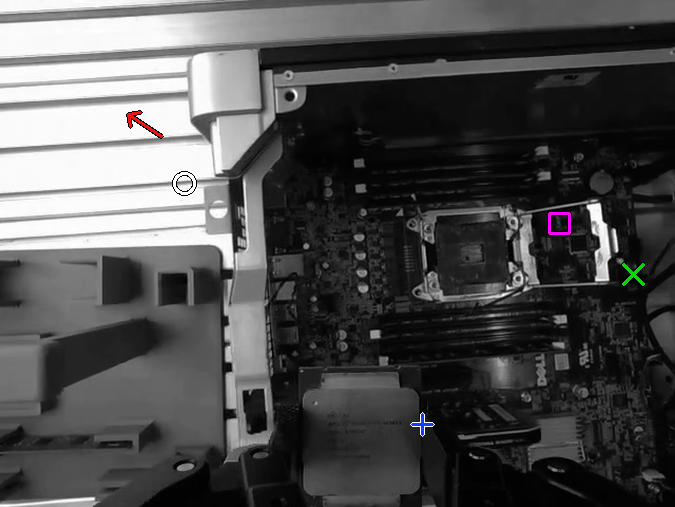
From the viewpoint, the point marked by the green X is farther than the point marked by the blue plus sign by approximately 198 mm.
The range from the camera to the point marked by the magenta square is 347 mm.
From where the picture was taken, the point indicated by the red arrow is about 366 mm away.
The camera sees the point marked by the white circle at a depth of 365 mm.
